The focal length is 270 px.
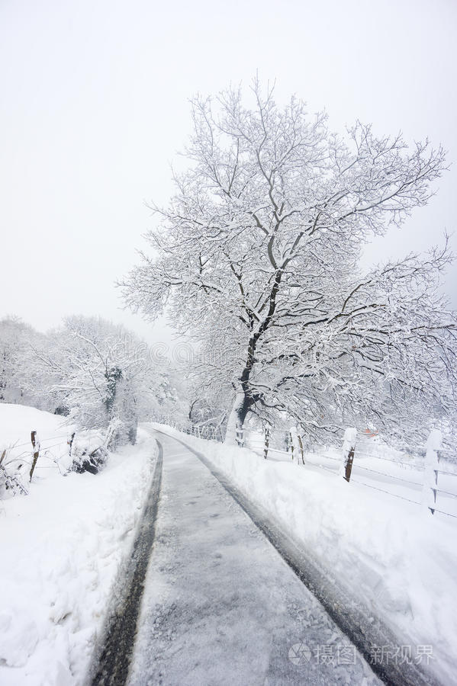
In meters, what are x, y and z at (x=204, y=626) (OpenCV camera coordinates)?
(-0.22, 2.59, 2.46)

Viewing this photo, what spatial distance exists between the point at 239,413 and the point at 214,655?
28.2ft

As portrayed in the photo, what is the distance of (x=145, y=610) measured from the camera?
8.78 feet

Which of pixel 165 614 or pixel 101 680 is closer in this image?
pixel 101 680

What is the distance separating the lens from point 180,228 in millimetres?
8234

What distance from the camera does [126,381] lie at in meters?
17.4

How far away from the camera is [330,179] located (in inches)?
314

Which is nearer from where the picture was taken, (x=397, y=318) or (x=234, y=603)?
(x=234, y=603)

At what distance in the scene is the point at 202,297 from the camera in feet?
30.9

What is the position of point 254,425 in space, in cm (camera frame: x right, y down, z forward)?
(145, 463, 1515)

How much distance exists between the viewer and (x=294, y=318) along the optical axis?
10086mm

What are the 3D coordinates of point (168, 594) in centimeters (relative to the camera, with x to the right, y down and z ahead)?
(-64, 272, 292)

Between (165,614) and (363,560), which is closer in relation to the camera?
(165,614)

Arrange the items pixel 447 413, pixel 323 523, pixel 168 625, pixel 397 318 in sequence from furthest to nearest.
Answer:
pixel 447 413
pixel 397 318
pixel 323 523
pixel 168 625

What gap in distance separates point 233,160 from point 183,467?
11.0 m

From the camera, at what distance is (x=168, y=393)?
4153cm

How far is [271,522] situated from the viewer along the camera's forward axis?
4.82 metres

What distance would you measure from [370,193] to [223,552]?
8855 mm

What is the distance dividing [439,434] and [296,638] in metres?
3.43

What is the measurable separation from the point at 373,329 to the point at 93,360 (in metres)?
15.3

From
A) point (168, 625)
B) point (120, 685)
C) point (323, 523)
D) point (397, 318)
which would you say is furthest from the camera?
point (397, 318)

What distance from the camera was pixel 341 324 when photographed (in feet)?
23.9

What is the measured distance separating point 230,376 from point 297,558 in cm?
707
